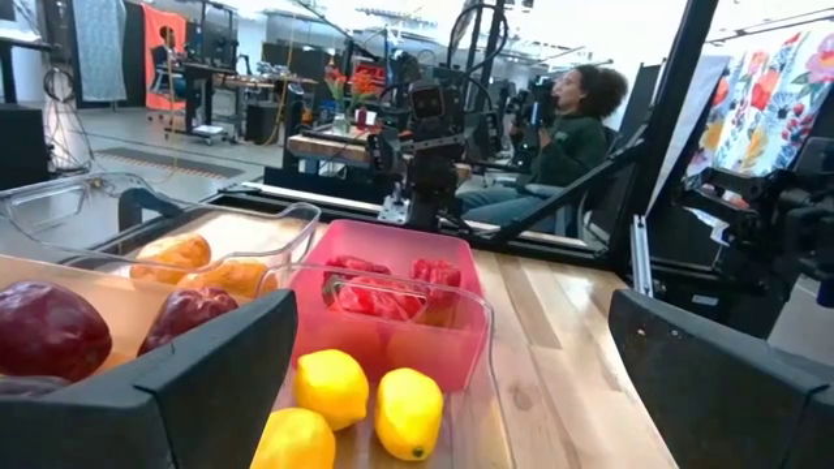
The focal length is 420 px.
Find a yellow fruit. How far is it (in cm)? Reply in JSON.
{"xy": [331, 382], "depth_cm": 29.3}
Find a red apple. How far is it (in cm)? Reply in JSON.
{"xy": [192, 306], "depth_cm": 28.7}
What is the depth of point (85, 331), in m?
0.301
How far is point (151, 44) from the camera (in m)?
5.154
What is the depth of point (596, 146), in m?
2.014
